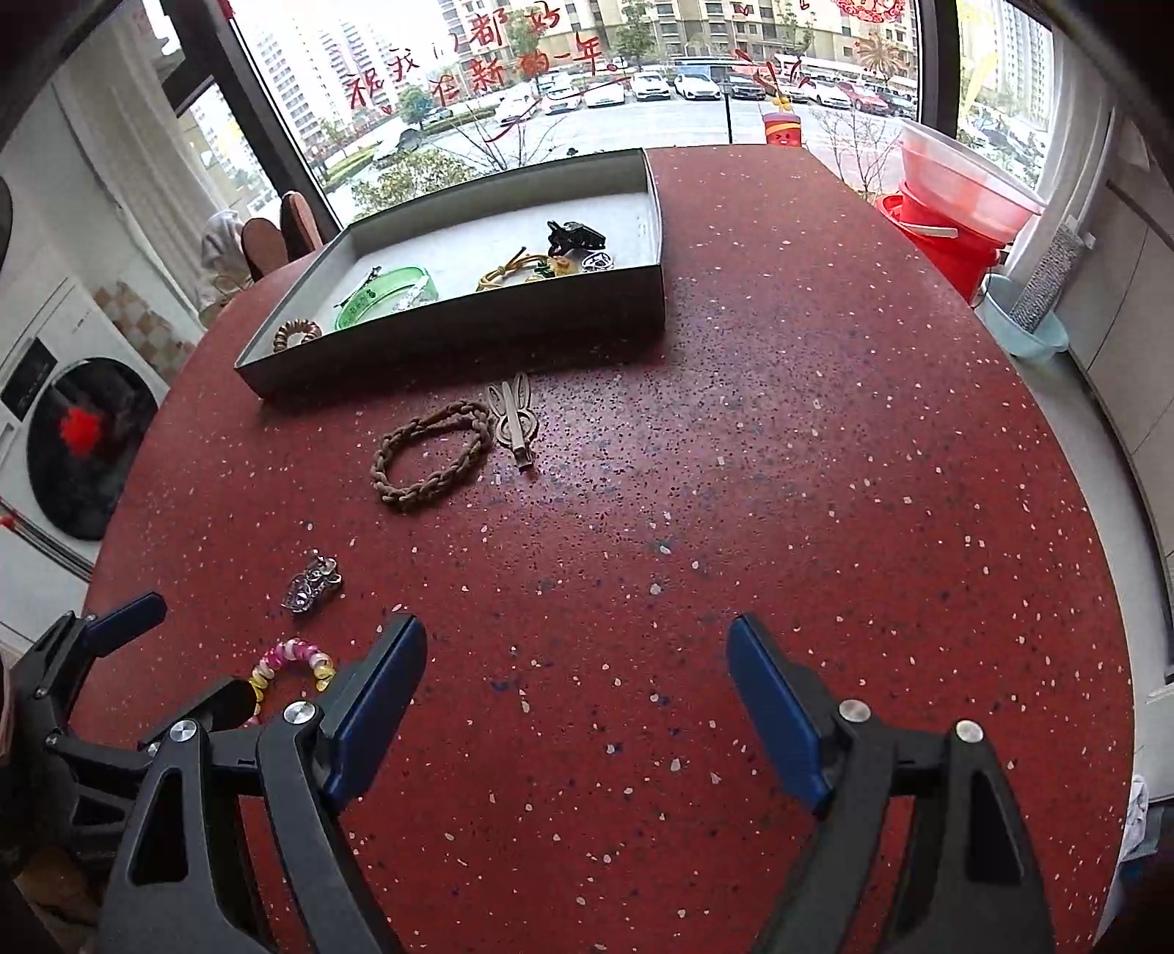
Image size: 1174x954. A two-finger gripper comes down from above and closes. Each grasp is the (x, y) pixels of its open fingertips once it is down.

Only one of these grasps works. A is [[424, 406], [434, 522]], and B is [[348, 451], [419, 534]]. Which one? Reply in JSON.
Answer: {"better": "A", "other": "slips"}

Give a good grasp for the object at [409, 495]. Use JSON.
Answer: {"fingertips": [[428, 522], [432, 405]]}

